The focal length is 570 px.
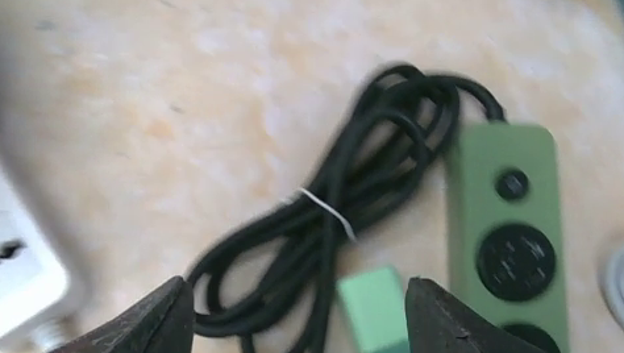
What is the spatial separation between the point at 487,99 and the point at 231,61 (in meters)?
0.133

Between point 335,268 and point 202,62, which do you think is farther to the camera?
point 202,62

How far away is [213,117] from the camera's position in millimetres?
294

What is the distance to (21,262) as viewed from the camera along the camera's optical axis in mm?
240

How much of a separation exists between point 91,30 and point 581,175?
26.7 centimetres

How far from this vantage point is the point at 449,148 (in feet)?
0.924

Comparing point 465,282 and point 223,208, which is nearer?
point 465,282

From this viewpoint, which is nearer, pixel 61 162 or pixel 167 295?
pixel 167 295

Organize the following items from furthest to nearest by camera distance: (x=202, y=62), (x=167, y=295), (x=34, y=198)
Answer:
(x=202, y=62), (x=34, y=198), (x=167, y=295)

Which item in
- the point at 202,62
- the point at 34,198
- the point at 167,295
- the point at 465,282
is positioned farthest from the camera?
the point at 202,62

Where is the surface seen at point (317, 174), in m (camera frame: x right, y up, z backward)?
(0.003, 0.001, -0.268)

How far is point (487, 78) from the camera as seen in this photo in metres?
0.307

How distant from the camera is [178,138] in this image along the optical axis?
0.290 m

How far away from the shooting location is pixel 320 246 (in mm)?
258

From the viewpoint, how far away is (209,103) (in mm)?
296

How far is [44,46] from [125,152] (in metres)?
0.073

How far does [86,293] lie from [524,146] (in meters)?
0.218

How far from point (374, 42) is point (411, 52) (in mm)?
20

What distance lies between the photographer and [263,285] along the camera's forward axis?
0.823 ft

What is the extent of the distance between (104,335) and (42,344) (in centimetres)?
18.1

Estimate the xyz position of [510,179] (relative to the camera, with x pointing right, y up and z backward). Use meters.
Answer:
(0.091, -0.002, -0.261)

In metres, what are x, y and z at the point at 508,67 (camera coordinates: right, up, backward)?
(0.106, 0.058, -0.309)

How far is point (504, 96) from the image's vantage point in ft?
0.998
